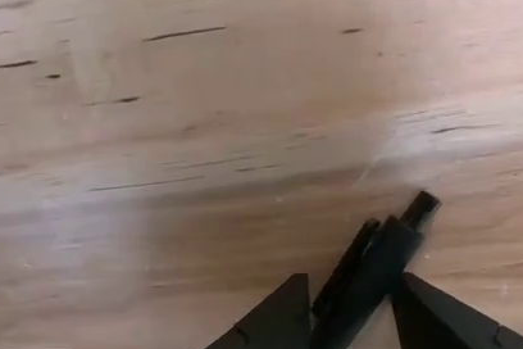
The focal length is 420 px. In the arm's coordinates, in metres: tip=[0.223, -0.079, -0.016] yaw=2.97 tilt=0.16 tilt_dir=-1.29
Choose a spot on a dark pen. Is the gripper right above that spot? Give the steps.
Dark pen: at (369, 263)
Going straight down, the gripper lands at: (359, 288)
Error right in the image ≈ 0.003 m
Error up in the image ≈ 0.009 m
Image right, in the arm's axes = (cos(yaw), sin(yaw)) = (cos(2.97), sin(2.97)) = (-0.985, 0.171)
Image up, in the arm's axes = (-sin(yaw), cos(yaw)) = (-0.171, -0.985)
Move = error right × image right + error up × image up = 0.003 × (-0.985, 0.171) + 0.009 × (-0.171, -0.985) = (-0.004, -0.008) m
Goal = tip + move = (0.223, -0.079) + (-0.004, -0.008) = (0.219, -0.087) m
Distance to move = √((-0.004)² + (-0.008)²) = 0.009 m
Lined up (within 0.02 m)? 0.009 < 0.02, so yes
